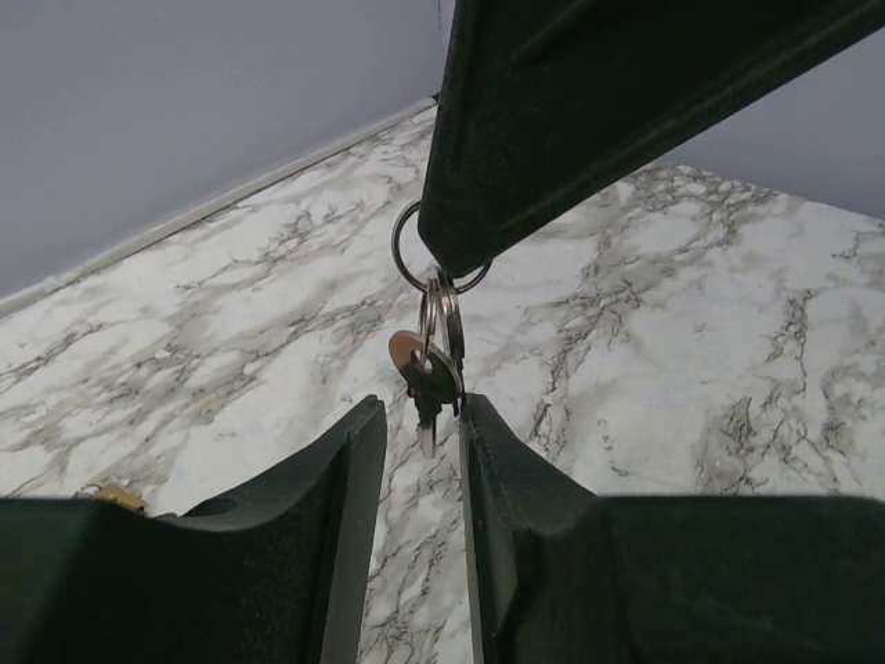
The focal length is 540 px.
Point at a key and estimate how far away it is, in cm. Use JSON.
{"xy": [432, 376], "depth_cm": 12.2}
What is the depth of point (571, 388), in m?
0.363
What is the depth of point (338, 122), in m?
0.678
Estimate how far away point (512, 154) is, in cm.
8.8
